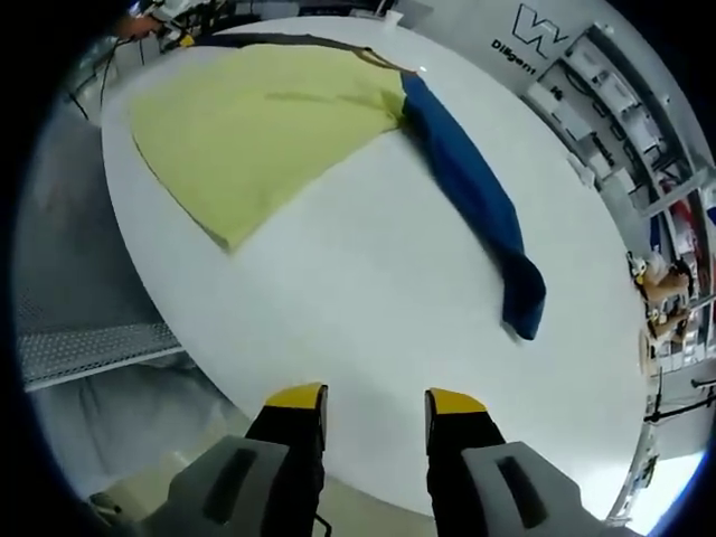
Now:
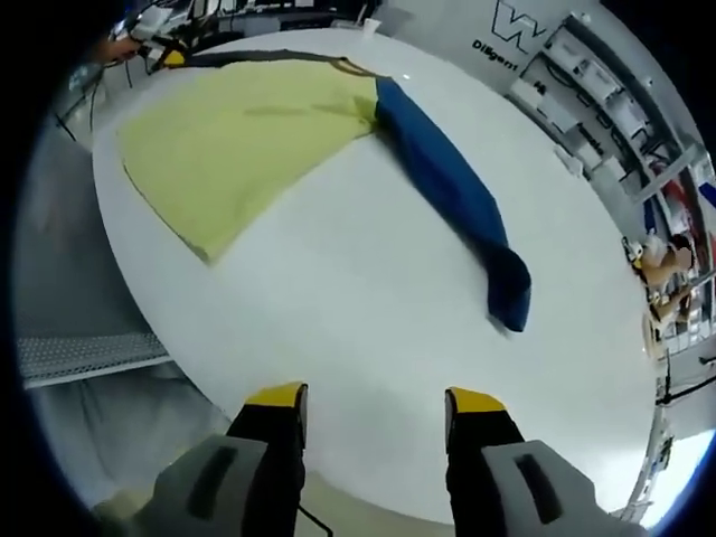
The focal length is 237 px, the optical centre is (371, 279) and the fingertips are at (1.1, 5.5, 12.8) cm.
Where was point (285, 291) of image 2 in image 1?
[308, 286]
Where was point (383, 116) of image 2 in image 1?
[410, 113]
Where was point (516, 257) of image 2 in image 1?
[532, 266]
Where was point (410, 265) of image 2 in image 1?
[432, 268]
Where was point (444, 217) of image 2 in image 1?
[466, 221]
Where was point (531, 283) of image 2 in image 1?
[545, 292]
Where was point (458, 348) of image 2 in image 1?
[472, 353]
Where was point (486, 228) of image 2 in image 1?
[504, 235]
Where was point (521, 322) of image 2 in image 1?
[533, 331]
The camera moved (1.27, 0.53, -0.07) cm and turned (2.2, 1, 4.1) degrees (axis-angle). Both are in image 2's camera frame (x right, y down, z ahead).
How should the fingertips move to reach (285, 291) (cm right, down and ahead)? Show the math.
In image 1: (308, 286)
Lens distortion: too large to triangulate
Depth by eye ~ 14.4 cm
Right of the camera ~ -5.5 cm
Down from the camera ~ 0.8 cm
From the fingertips = (right, down, depth) - fingertips = (-5.5, 0.8, 14.4) - (1.1, 5.5, 12.8) = (-6.6, -4.7, 1.6) cm
Would the fingertips close on that exact spot? no
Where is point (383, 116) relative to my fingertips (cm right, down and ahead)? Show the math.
In image 1: (410, 113)
Lens distortion: too large to triangulate
Depth by eye ~ 21.9 cm
Right of the camera ~ 1.3 cm
Down from the camera ~ -18.1 cm
From the fingertips = (right, down, depth) - fingertips = (1.3, -18.1, 21.9) - (1.1, 5.5, 12.8) = (0.2, -23.6, 9.1) cm
Would the fingertips close on that exact spot? no
